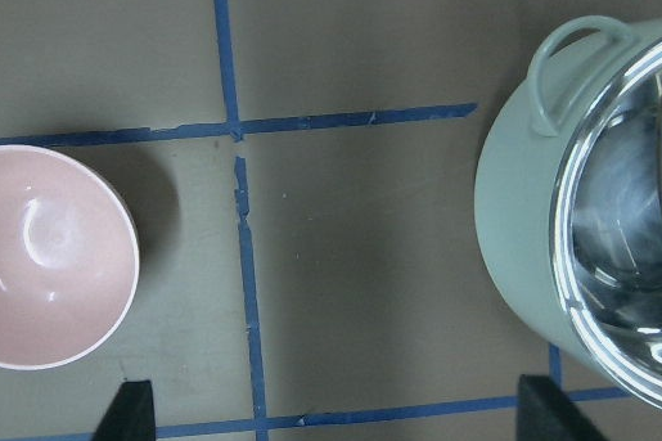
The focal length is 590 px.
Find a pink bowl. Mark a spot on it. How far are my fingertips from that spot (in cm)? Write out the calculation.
Where the fingertips would meet: at (331, 394), depth ≈ 16.0 cm
Pink bowl: at (22, 246), depth ≈ 44.5 cm
Ahead = object depth - fingertip depth = 44.5 - 16.0 = 28.5 cm
Right of the fingertips ≈ -21.0 cm
Down from the fingertips ≈ -0.7 cm
Total distance = √(ahead² + right² + down²) = √(28.5² + (-21.0)² + (-0.7)²) = 35.4 cm
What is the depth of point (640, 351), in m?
0.365
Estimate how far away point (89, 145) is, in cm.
44.9
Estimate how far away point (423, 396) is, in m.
0.484
